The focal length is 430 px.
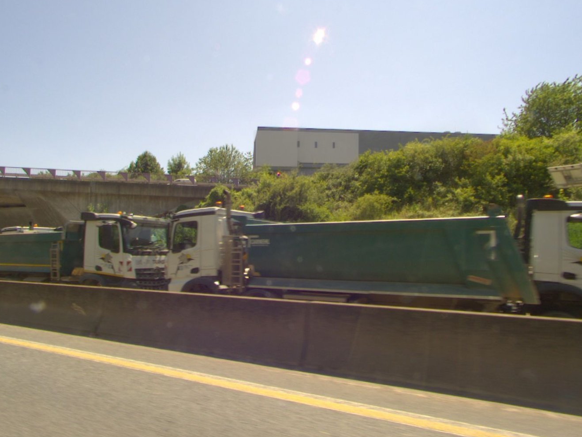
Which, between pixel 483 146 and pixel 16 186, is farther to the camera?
pixel 16 186

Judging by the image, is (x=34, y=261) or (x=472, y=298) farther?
(x=34, y=261)

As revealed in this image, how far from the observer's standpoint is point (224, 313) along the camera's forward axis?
6279 millimetres

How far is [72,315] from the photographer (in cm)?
774

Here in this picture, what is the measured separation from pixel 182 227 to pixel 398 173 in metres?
28.4

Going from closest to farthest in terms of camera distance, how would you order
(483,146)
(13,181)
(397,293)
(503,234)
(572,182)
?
1. (503,234)
2. (397,293)
3. (572,182)
4. (483,146)
5. (13,181)

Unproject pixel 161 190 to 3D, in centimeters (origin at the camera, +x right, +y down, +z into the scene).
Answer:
(-1329, -275, 4334)

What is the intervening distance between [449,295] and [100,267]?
380 inches

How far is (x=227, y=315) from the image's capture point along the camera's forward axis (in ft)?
20.5

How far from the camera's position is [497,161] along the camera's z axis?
3451 centimetres

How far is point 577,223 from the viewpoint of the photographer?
33.0 feet

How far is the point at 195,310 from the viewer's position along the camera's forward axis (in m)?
6.53

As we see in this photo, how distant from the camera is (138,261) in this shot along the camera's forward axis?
12338mm

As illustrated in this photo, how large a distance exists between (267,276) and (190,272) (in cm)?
231

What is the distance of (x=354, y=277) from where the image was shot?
940 centimetres

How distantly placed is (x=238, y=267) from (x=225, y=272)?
0.35 metres

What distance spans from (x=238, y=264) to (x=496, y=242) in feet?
18.7

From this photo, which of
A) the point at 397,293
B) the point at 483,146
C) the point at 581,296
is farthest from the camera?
the point at 483,146

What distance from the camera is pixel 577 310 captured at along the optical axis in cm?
1040

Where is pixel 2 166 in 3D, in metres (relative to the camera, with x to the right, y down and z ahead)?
(-28.70, -5.03, 41.15)

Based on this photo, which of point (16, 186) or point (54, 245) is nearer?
point (54, 245)

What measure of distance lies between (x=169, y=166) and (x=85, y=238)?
5118cm

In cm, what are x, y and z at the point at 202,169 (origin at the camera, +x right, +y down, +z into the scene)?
(-1226, -642, 5908)
